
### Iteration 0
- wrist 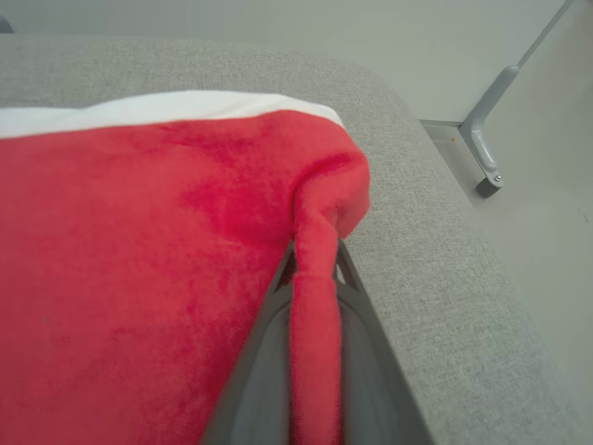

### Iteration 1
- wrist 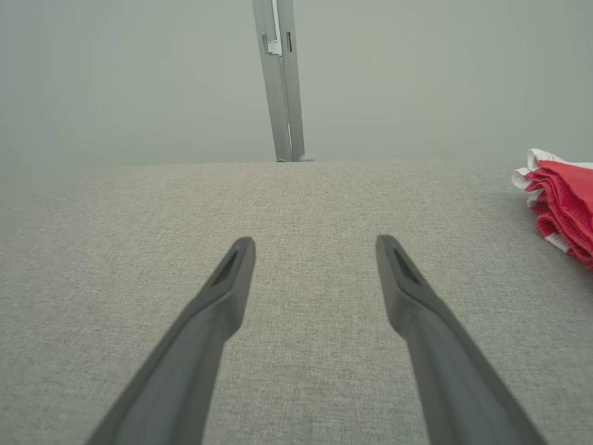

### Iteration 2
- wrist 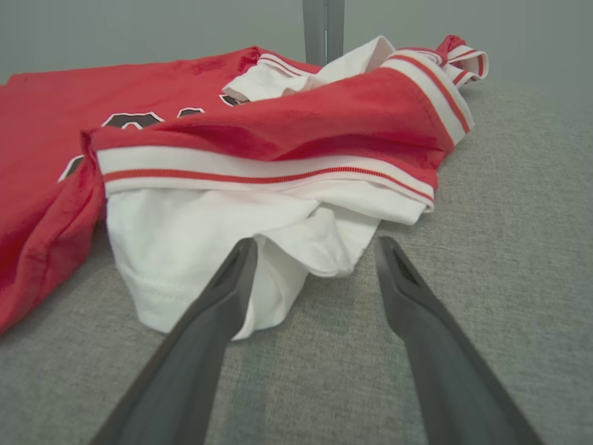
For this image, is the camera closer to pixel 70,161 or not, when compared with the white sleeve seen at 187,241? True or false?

False.

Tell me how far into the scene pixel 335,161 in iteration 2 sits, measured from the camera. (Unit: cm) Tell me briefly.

It's roughly 15.2 centimeters from the lens.

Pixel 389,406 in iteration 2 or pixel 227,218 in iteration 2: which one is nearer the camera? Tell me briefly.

Pixel 389,406 in iteration 2 is closer.

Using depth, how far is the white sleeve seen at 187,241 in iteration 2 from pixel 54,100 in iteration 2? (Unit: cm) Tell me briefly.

25.0 centimeters or so.

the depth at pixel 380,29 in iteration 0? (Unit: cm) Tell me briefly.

I'd say 56.8 centimeters.

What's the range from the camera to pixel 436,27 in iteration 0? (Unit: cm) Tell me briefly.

58.2 centimeters, roughly.

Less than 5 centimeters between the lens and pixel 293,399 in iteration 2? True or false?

False.

